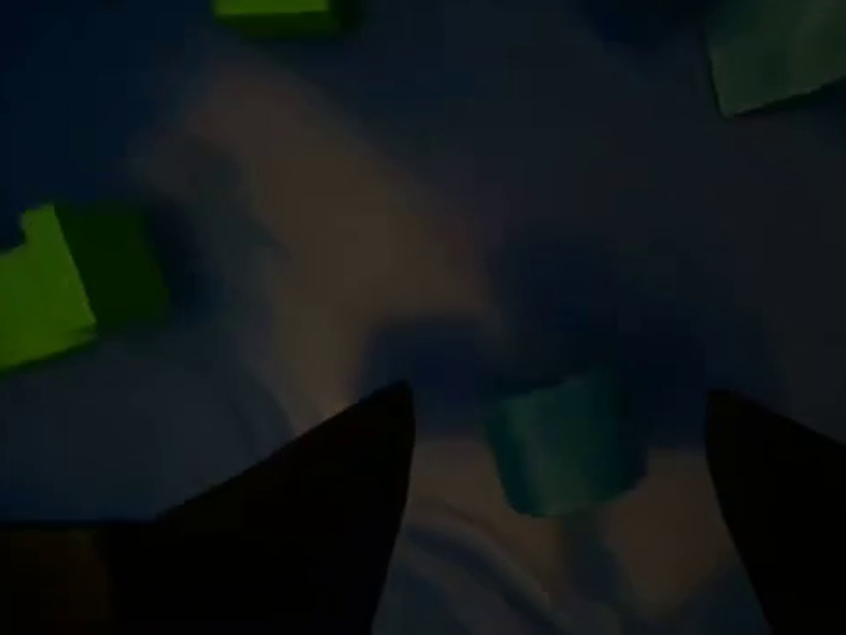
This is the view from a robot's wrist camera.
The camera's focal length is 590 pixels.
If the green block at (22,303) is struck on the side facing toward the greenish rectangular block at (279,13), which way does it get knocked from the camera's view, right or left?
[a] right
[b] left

b

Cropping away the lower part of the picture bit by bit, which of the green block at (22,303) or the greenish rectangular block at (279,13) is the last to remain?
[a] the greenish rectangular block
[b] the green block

a

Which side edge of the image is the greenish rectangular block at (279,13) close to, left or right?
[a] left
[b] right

a

